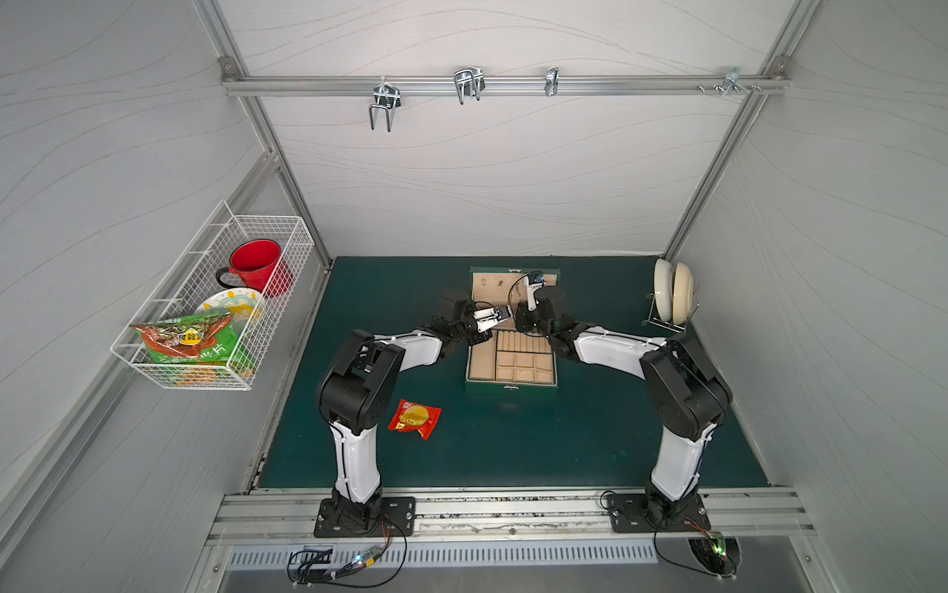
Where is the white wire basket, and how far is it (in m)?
(214, 321), 0.565 m
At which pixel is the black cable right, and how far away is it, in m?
(654, 530), 0.733 m
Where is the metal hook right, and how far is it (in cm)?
(732, 78), 78.0 cm
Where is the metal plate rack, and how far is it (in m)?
(653, 319), 1.040 m
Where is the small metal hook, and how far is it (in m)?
(552, 81), 0.802 m
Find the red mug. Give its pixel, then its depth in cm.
(259, 261), 68.3 cm
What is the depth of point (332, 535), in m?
0.725
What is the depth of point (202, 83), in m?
0.740
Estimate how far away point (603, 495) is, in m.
0.766
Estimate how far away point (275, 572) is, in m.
0.691
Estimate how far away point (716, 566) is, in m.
0.730
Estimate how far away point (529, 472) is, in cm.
80.7
